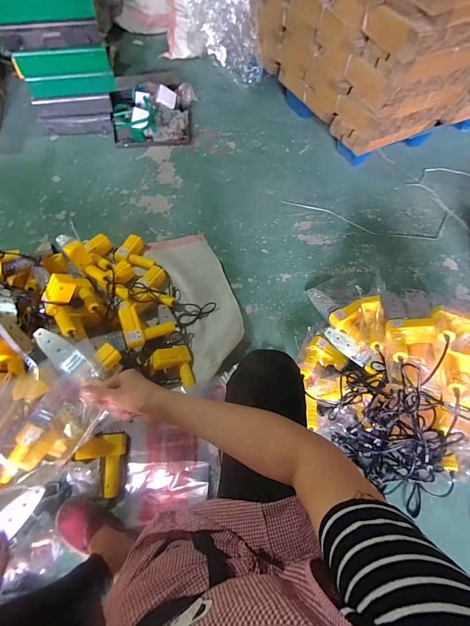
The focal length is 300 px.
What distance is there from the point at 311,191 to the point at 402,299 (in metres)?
0.69

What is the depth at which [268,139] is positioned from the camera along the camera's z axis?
1.54 m

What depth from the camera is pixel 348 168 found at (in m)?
1.48

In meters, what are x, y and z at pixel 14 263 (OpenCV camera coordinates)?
(-0.651, -0.148, 0.890)

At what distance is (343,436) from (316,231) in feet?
2.61

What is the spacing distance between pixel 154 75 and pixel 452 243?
1.78m

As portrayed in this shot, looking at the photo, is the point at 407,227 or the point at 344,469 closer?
the point at 344,469

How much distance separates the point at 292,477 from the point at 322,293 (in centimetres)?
79.8

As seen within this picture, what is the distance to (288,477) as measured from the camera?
14.70 inches

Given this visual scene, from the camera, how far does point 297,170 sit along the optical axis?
4.708ft

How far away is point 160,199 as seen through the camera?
1296mm

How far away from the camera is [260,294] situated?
1.10 meters

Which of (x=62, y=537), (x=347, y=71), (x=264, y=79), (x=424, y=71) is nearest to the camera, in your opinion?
(x=62, y=537)

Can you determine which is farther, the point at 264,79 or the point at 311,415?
the point at 264,79

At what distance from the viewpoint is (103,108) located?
1.42 meters

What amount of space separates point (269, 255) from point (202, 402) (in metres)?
0.85

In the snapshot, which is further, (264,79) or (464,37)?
(264,79)

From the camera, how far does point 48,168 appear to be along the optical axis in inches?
52.98

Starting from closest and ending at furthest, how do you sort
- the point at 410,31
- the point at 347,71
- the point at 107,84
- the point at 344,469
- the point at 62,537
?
the point at 344,469 < the point at 62,537 < the point at 410,31 < the point at 347,71 < the point at 107,84

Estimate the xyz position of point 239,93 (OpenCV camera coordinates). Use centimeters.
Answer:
(2.6, -123.6, 169.8)

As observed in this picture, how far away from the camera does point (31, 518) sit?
0.74 meters

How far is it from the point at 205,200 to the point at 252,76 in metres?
0.95

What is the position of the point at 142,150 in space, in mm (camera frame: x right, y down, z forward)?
(-440, -774, 1436)
